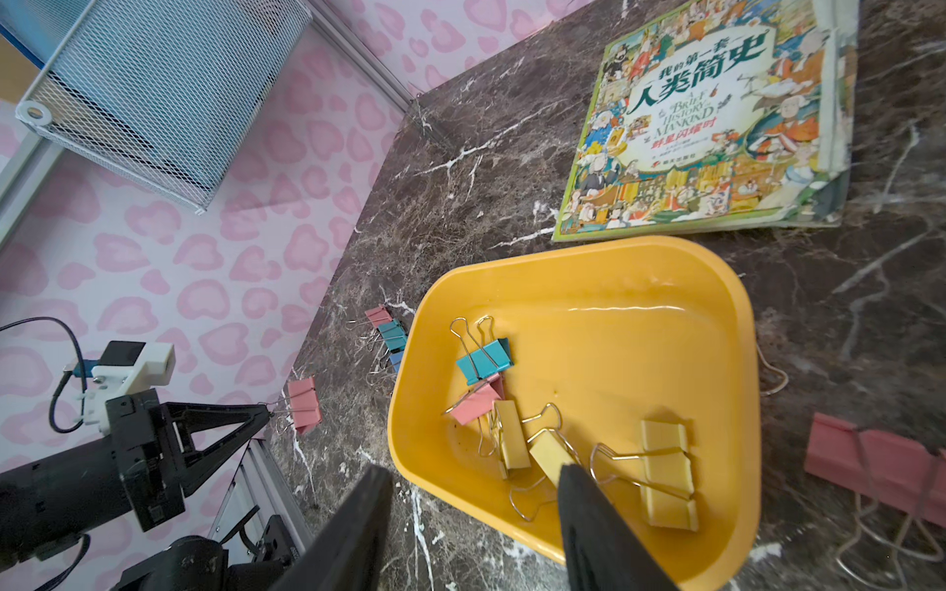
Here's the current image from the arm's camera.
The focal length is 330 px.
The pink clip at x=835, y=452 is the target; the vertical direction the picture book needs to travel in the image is down.
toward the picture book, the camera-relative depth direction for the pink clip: farther
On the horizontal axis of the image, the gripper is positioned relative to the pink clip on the left.
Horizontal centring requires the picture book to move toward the left.
